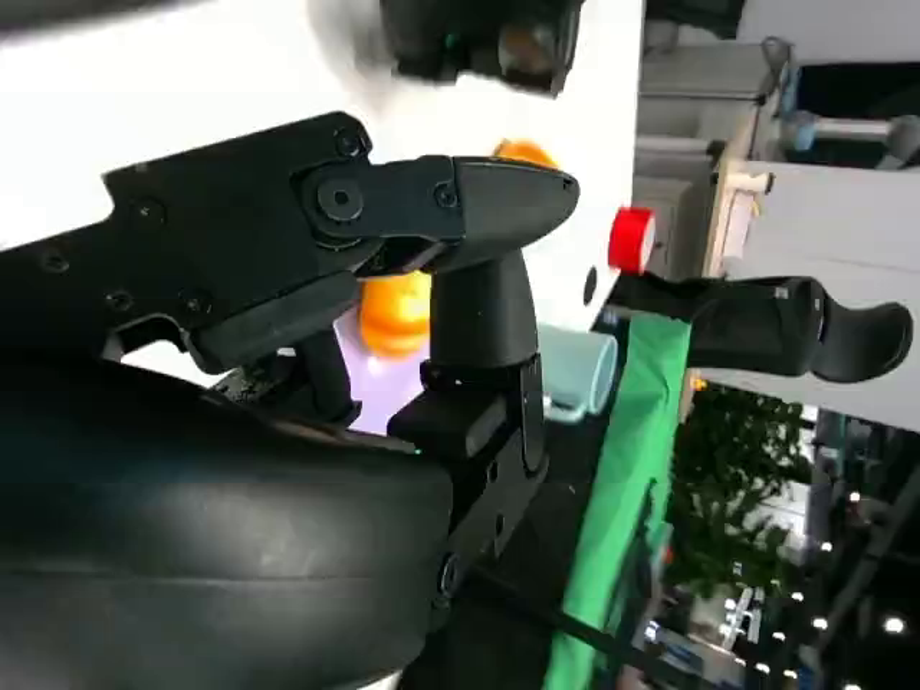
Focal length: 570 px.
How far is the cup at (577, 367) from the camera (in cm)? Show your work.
Real span ≈ 8.8 cm
Opposite edges: (577, 332), (577, 421)
Span in the image = 421 − 332 = 89 px
Distance from the camera = focal length × real span ÷ span in the image = 570 × 8.8 ÷ 89 = 56.4 cm
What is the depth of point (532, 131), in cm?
50.6
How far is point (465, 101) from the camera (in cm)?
39.5
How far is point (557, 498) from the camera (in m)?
0.957
